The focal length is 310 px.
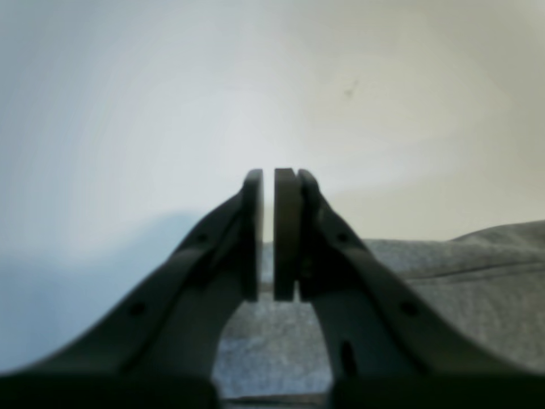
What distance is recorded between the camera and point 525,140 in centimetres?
16.3

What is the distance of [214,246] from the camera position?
0.080 metres

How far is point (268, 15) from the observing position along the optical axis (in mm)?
228

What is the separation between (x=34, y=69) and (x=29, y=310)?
0.700ft

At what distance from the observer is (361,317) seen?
2.66 inches

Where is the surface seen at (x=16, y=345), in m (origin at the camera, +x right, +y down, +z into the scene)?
(-0.182, 0.100, 0.219)

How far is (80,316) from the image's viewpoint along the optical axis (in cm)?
21.0

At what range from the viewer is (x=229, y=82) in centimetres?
22.4

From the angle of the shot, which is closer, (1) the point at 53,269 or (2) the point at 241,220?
(2) the point at 241,220

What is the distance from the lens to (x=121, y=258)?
21.3cm

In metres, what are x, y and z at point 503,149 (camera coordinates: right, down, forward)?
(0.126, -0.030, 0.165)

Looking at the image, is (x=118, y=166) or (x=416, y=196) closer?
(x=416, y=196)

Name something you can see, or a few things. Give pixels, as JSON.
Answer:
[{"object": "T-shirt", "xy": [504, 296]}]

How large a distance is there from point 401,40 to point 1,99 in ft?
1.129

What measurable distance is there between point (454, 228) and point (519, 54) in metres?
0.110

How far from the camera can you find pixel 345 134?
0.630 feet

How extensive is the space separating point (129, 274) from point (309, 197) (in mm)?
163
